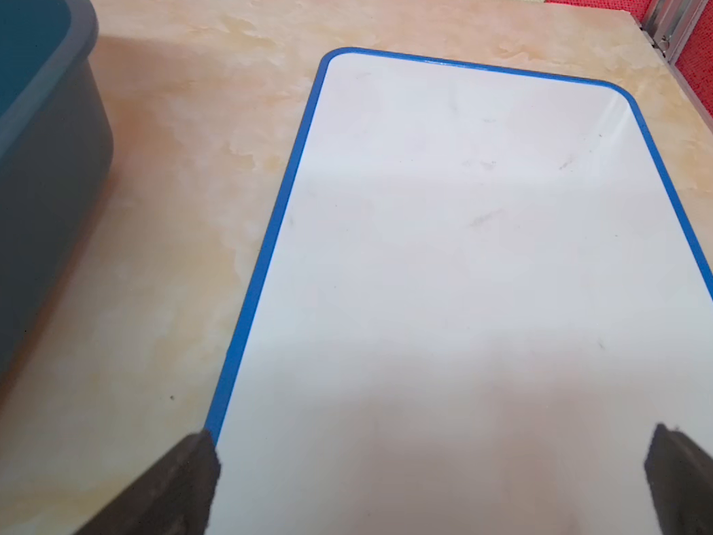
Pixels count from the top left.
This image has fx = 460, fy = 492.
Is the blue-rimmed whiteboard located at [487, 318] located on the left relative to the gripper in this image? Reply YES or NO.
NO
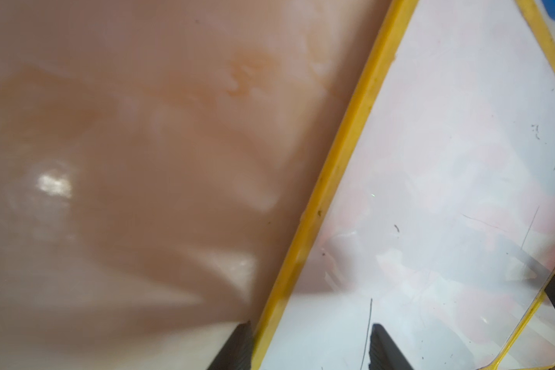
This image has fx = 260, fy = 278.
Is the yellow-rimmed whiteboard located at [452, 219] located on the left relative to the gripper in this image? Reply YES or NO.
NO
